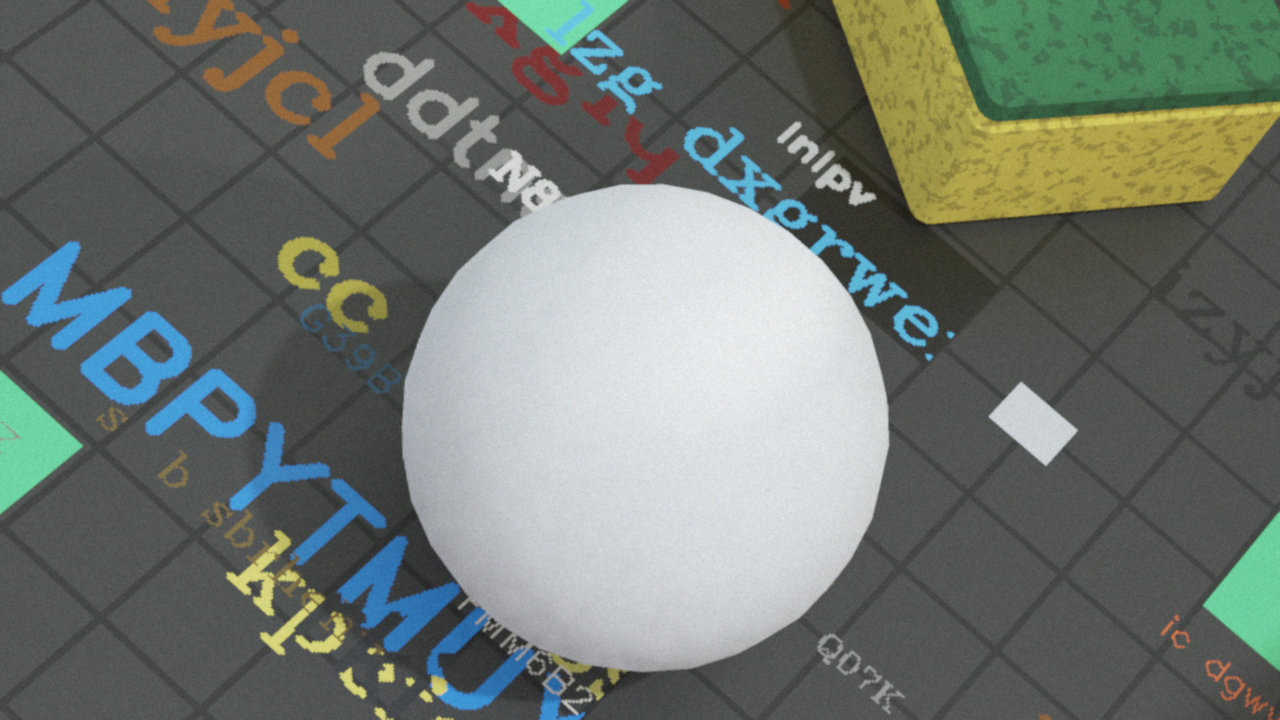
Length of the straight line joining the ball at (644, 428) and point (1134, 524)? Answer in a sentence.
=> My estimate is 12.1 cm.
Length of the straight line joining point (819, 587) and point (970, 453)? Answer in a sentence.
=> My estimate is 7.4 cm.
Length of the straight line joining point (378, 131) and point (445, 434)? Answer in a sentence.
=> My estimate is 8.9 cm.
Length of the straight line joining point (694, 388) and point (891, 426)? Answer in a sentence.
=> My estimate is 9.2 cm.
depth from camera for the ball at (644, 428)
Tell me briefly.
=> About 38.0 cm from the camera.
